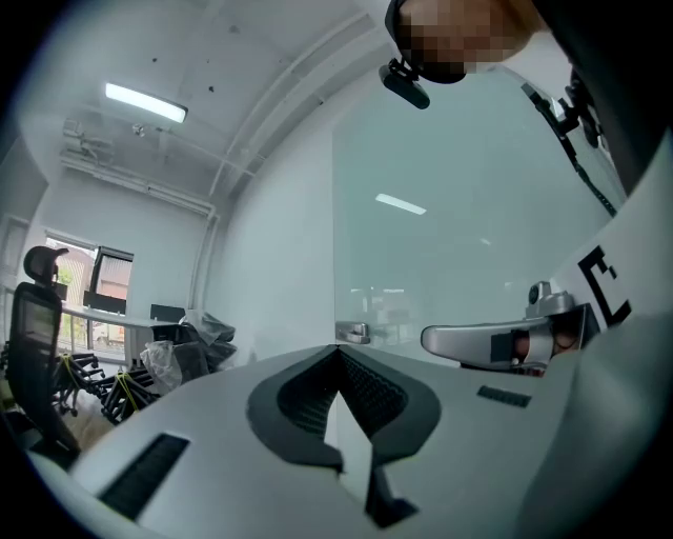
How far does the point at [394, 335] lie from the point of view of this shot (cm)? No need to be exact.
45
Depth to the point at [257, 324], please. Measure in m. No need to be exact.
1.21
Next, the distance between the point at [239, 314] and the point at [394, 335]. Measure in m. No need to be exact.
1.63
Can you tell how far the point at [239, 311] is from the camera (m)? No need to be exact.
1.51
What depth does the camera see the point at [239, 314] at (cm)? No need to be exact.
150
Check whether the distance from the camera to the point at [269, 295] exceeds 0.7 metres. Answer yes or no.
yes
